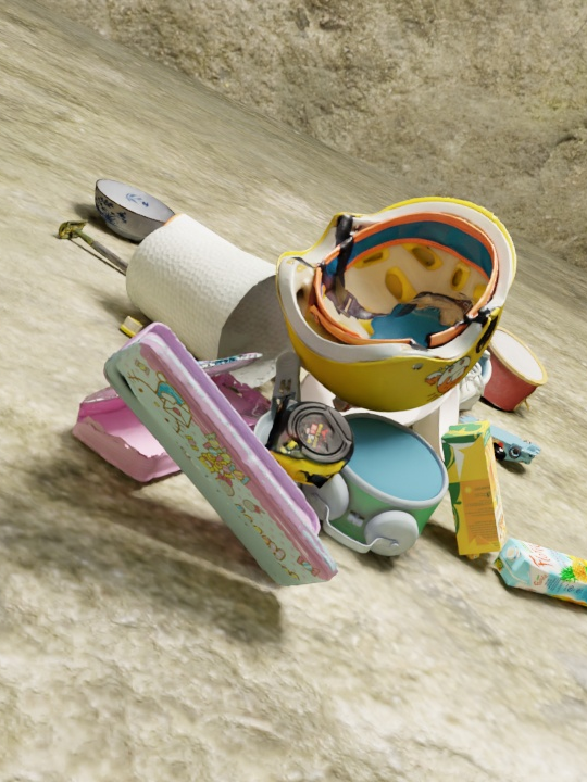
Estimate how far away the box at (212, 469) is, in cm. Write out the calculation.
Endpoints: (128, 341), (328, 580)
True size ≈ 22.6 cm
Size in pixels = √((328 − 128)² + (580 − 341)²) = 312 px
Focal length ≈ 1000 px
Depth = focal length × true size ÷ size in pixels = 1000 × 22.6 ÷ 312 = 72.4 cm
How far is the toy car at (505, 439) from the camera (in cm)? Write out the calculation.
Endpoints: (460, 418), (538, 454)
True size ≈ 10.9 cm
Size in pixels = √((538 − 460)² + (454 − 418)²) = 86 px
Depth = focal length × true size ÷ size in pixels = 1000 × 10.9 ÷ 86 = 126.7 cm
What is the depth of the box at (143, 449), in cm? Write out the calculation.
Endpoints: (82, 443), (261, 394)
True size ≈ 16.1 cm
Size in pixels = √((261 − 82)² + (443 − 394)²) = 186 px
Depth = focal length × true size ÷ size in pixels = 1000 × 16.1 ÷ 186 = 86.6 cm
